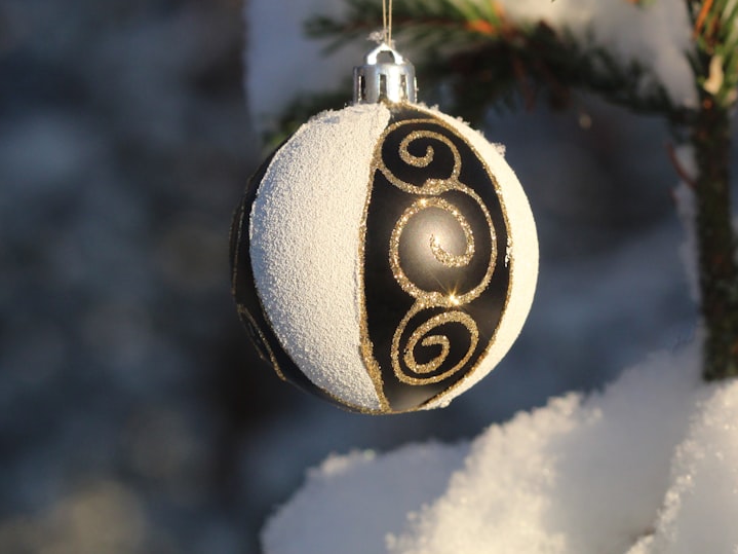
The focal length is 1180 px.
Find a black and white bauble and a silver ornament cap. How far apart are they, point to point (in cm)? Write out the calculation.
Black and white bauble: at (385, 252), depth ≈ 20.9 cm
Silver ornament cap: at (384, 78), depth ≈ 22.9 cm
Offset across the image ≈ 3.3 cm
Depth offset = 22.9 - 20.9 = 2.0 cm
Straight-line distance = sqrt(offset across the image^2 + depth offset^2) = sqrt(3.3^2 + 2.0^2) = 3.9 cm
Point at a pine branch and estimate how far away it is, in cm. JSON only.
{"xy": [497, 57], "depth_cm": 28.2}
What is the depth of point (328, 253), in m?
0.208
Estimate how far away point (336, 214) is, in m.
0.209
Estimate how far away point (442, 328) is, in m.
0.214
